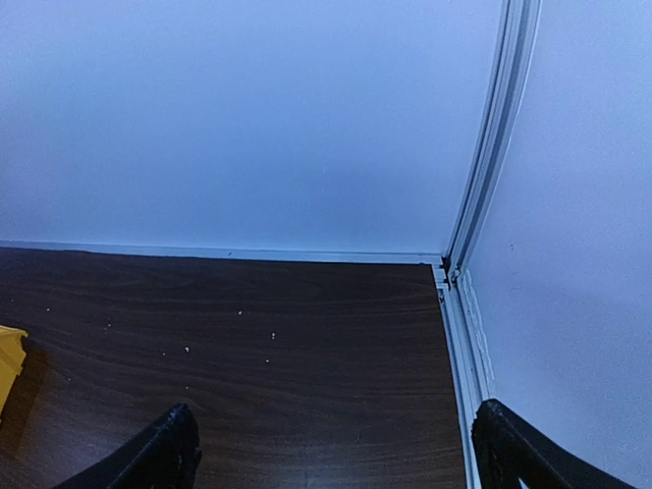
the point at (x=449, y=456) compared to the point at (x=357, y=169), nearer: The point at (x=449, y=456).
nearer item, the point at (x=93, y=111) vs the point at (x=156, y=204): The point at (x=93, y=111).
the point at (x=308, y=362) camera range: 39.1 cm.
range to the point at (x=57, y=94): 35.5 cm.
